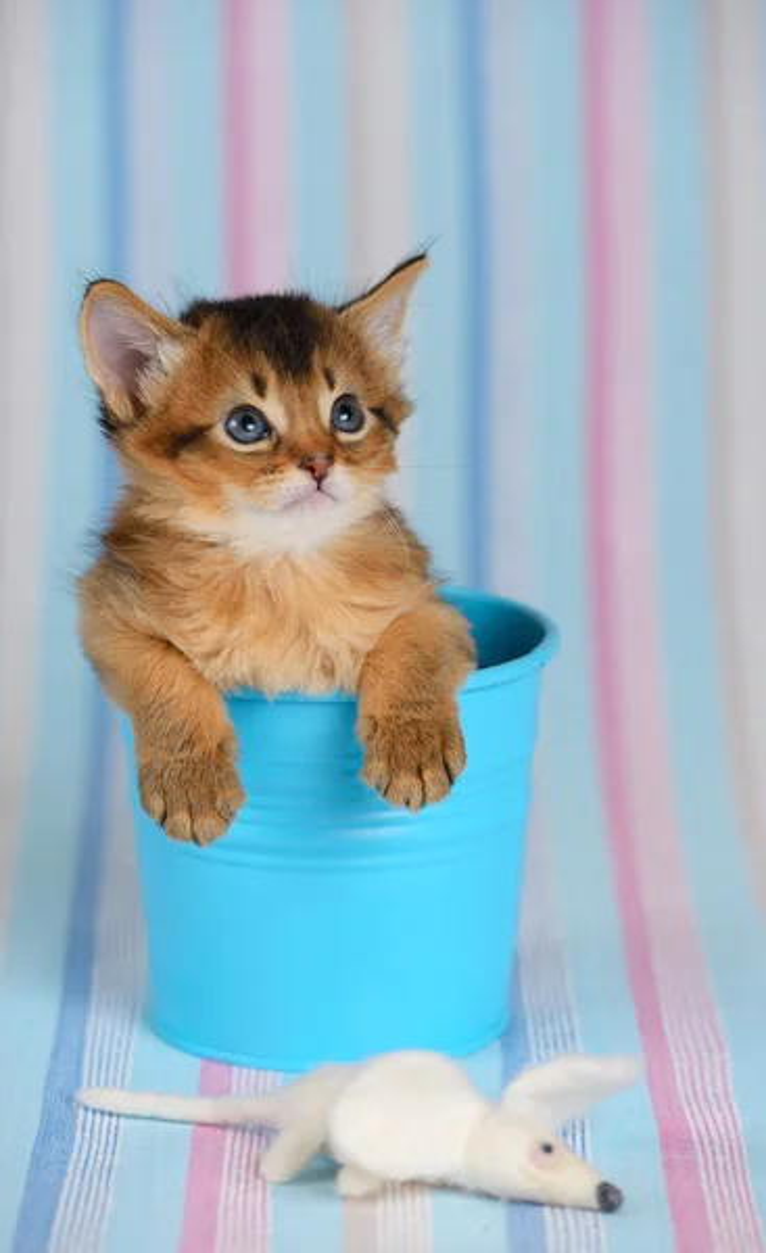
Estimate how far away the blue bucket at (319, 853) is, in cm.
83.5
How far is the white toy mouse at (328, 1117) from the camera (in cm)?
73.9
